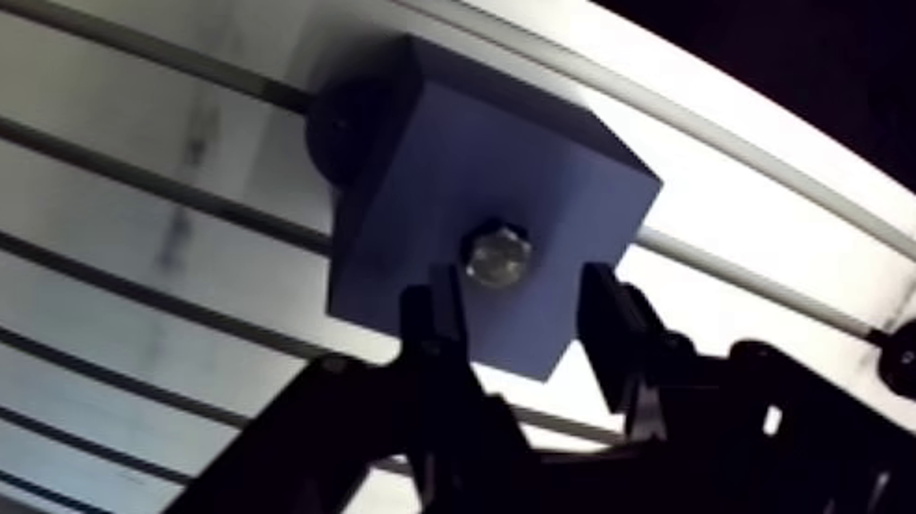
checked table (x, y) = Not in this picture
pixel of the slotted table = (77, 108)
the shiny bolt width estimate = 1.9 centimetres
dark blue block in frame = True
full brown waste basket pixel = Full brown waste basket not found
